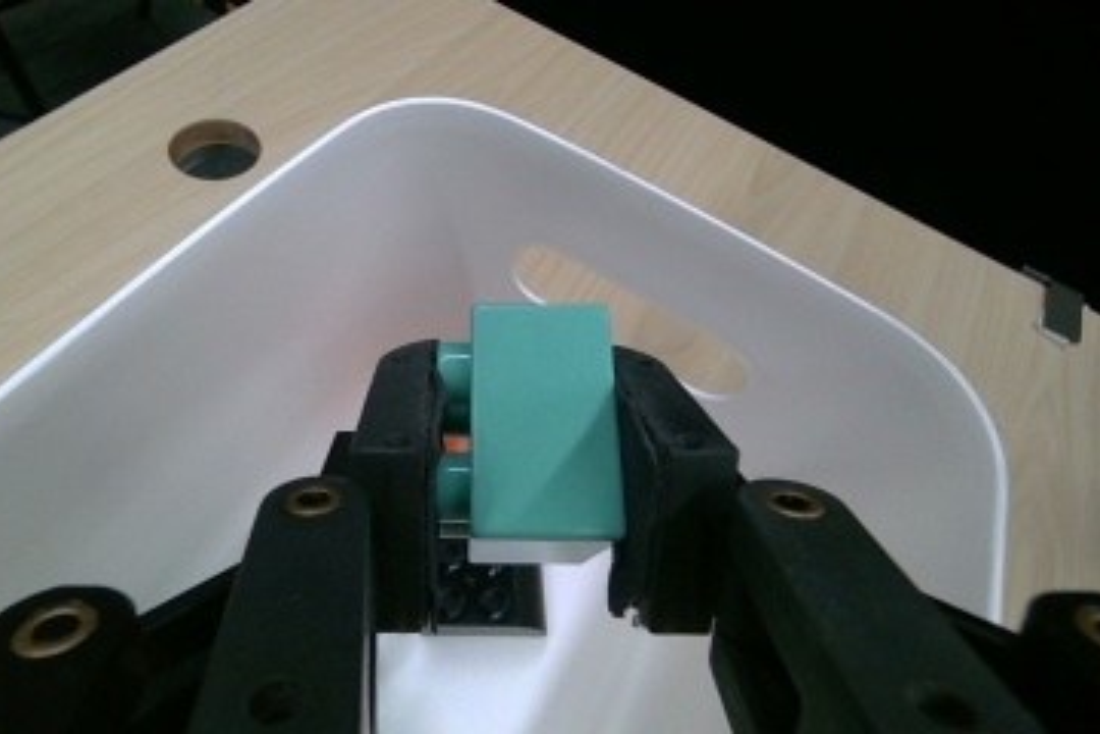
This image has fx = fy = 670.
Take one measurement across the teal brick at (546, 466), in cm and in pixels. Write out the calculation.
True span ~ 4.0 cm
Edge pixels: (546, 307), (546, 561)
Apparent span = 561 - 307 = 254 px
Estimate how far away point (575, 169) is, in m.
0.186
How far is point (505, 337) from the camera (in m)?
0.104
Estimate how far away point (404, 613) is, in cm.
7.9
